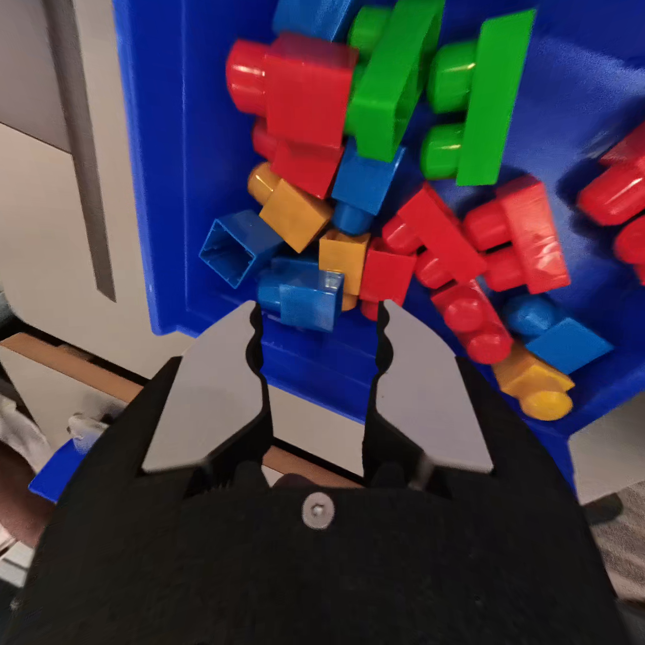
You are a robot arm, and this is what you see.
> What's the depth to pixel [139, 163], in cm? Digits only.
11.6
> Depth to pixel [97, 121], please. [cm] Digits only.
21.4
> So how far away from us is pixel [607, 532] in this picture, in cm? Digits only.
141.7
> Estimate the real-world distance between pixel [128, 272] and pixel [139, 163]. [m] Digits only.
0.217
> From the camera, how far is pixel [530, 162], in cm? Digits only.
15.9
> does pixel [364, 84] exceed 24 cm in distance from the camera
no
